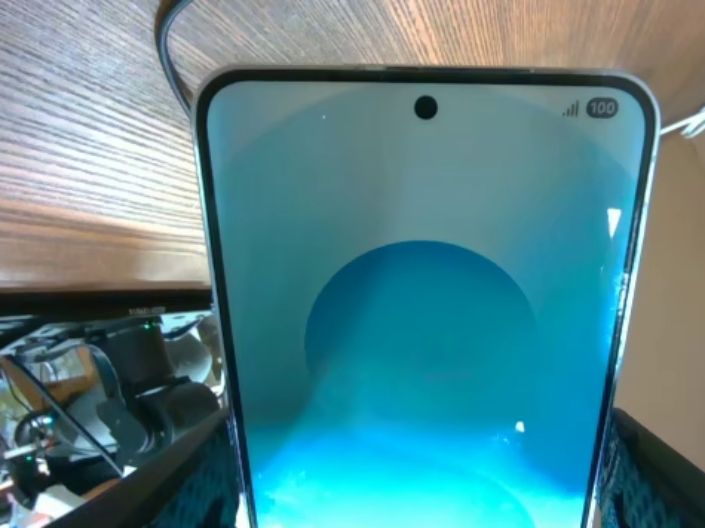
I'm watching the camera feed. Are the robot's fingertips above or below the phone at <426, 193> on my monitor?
below
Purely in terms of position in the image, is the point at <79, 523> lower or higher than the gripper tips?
lower
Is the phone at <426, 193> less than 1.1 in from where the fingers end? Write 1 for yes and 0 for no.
0
